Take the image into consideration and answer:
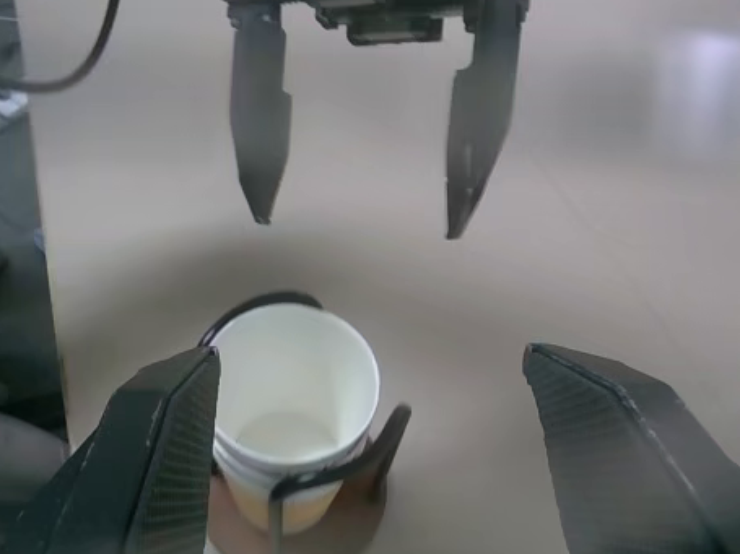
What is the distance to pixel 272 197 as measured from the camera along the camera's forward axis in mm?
239

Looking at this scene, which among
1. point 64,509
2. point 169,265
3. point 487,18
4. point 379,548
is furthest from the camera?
point 169,265

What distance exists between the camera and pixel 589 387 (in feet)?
0.28

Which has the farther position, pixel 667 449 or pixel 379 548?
pixel 379 548

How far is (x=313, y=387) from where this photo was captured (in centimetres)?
30.2

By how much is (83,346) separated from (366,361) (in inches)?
8.54

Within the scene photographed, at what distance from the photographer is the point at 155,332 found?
0.40m

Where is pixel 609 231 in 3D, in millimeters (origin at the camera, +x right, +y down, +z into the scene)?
(180, -34, 504)

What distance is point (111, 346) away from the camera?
0.39 meters

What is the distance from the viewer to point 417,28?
0.22 metres

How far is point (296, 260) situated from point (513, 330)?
0.15m

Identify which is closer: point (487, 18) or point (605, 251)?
point (487, 18)

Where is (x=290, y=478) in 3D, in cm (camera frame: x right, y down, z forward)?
(-3.3, 8.3, 25.7)

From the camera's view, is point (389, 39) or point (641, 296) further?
point (641, 296)

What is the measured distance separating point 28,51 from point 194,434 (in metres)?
0.58

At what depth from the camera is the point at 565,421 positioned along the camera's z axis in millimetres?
91

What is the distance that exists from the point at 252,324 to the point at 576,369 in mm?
208

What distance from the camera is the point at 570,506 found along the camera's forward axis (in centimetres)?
8.8

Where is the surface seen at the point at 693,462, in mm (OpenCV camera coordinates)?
(34, 19, 69)

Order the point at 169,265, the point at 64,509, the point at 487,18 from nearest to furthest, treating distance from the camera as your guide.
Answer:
1. the point at 64,509
2. the point at 487,18
3. the point at 169,265

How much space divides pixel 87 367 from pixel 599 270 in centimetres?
35.9

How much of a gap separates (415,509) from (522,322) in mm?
154

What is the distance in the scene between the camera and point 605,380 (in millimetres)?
81
